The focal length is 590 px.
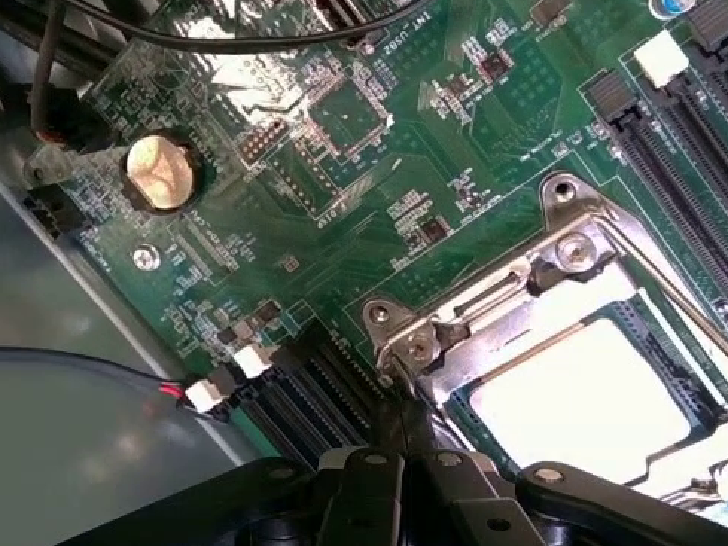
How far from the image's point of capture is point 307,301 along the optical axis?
6.45 inches

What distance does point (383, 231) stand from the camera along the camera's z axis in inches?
5.97

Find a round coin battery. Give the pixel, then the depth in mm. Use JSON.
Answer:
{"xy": [161, 171], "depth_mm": 155}

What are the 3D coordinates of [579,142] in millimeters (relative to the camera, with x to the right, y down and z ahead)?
(49, -30, 133)

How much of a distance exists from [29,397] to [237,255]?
0.205 ft

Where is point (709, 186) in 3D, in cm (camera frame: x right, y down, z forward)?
(7.6, -1.9, 12.9)

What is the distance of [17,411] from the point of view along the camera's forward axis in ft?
0.443

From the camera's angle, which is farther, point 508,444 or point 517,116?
point 508,444

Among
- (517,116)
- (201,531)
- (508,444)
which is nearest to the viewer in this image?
(201,531)

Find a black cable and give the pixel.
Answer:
(371, 24)

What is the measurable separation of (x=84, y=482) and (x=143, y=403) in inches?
1.16

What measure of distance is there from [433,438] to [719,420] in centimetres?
7.1

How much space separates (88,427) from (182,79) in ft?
0.304

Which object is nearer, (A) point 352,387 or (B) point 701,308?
(B) point 701,308

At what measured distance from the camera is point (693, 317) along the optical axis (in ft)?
0.402

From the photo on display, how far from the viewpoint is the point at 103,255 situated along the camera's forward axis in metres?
0.175

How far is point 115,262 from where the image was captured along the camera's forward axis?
0.573 ft

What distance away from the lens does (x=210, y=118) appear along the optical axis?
15.2 centimetres

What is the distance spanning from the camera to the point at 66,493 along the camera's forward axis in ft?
0.438
